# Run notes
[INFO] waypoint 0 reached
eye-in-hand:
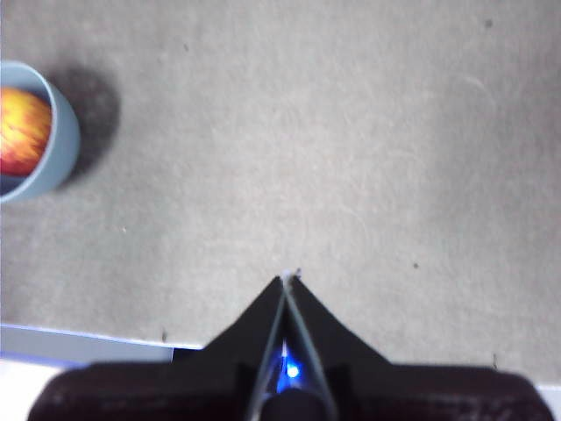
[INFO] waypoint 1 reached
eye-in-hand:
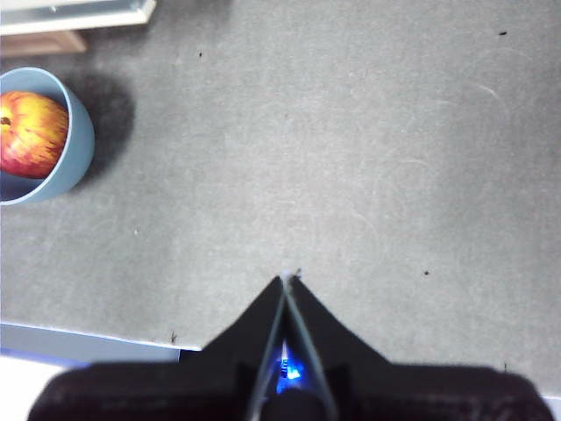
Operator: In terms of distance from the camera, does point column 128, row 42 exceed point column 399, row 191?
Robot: Yes
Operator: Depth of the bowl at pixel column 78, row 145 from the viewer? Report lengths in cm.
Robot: About 32.9 cm
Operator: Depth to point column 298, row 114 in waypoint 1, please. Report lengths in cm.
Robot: About 32.9 cm
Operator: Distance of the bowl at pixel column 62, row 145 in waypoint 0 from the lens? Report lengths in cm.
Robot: About 32.5 cm
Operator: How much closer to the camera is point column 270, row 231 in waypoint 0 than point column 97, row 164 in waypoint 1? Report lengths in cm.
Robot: 5.7 cm
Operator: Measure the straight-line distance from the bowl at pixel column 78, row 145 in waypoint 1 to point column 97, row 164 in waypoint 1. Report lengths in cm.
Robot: About 4.8 cm
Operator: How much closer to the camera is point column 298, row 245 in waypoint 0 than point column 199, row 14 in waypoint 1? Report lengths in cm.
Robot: 5.6 cm
